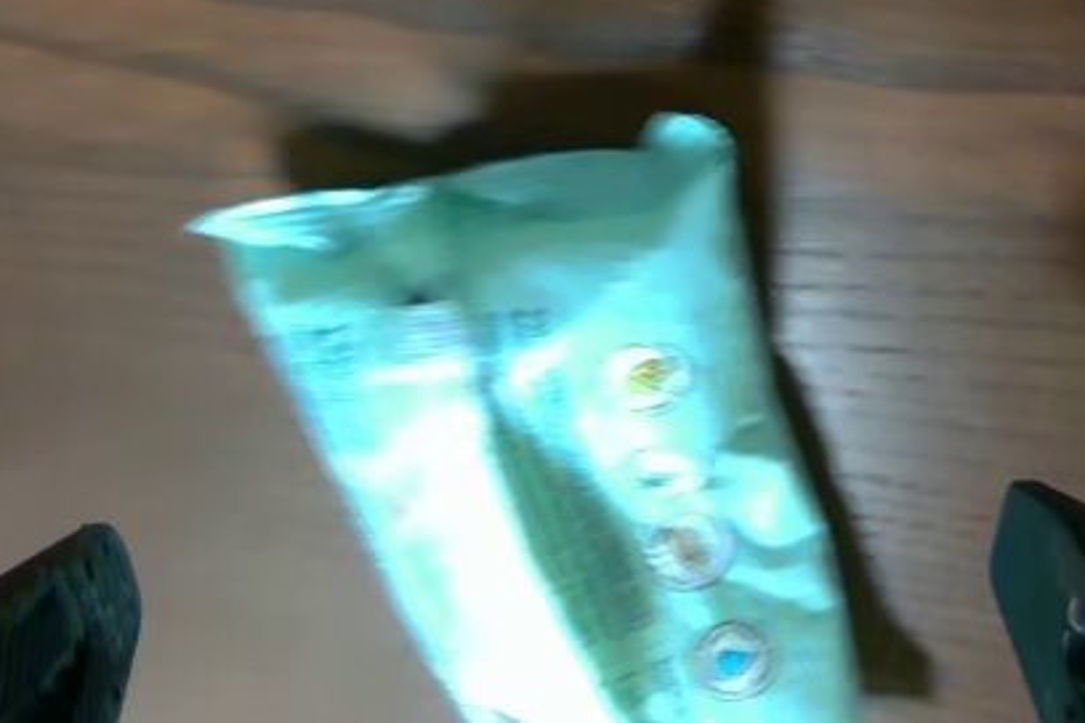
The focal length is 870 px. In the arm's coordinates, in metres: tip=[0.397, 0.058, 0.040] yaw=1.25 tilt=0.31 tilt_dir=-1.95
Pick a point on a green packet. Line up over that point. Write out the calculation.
Green packet: pixel (501, 309)
Spot straight below the gripper: (594, 449)
Error right in the picture ≈ -0.013 m
Error up in the picture ≈ 0.020 m
Picture right, in the arm's axes = (cos(yaw), sin(yaw)) = (cos(1.25), sin(1.25)) = (0.315, 0.949)
Picture up, in the arm's axes = (-sin(yaw), cos(yaw)) = (-0.949, 0.315)
Move = error right · picture right + error up · picture up = -0.013 · (0.315, 0.949) + 0.020 · (-0.949, 0.315) = (-0.023, -0.006) m
Goal = tip + move = (0.397, 0.058) + (-0.023, -0.006) = (0.374, 0.052) m
Distance to move = √((-0.023)² + (-0.006)²) = 0.024 m
Already lined up (within 0.02 m)? 0.024 ≥ 0.02, so no
